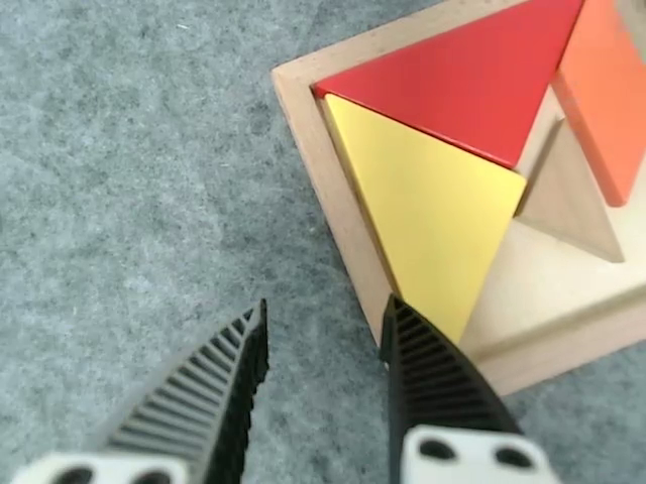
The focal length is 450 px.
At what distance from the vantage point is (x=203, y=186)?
143mm

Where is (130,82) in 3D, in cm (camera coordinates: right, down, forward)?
(-6.1, -5.2, 14.8)

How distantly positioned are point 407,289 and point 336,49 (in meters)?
0.077

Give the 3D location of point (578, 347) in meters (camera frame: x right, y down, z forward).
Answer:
(0.075, 0.030, 0.133)

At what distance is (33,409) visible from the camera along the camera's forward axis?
141 mm

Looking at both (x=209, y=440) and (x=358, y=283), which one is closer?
(x=209, y=440)

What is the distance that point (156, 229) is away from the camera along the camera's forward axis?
143mm

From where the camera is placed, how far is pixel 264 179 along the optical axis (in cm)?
14.3

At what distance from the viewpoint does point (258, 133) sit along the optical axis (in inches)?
5.66

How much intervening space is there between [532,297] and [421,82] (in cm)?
7.3

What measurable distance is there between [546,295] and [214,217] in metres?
0.103

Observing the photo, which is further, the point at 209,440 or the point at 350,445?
the point at 350,445

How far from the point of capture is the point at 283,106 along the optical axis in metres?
0.142

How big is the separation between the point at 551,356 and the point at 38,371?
0.155 meters

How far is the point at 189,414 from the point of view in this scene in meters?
0.082

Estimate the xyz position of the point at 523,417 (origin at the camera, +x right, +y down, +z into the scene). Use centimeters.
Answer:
(6.0, 5.1, 13.4)

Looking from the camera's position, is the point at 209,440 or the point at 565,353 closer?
the point at 209,440

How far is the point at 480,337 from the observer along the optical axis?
136 millimetres

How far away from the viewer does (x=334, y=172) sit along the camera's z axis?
0.456 feet

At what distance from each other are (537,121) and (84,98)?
0.471ft

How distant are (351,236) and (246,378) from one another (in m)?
0.056
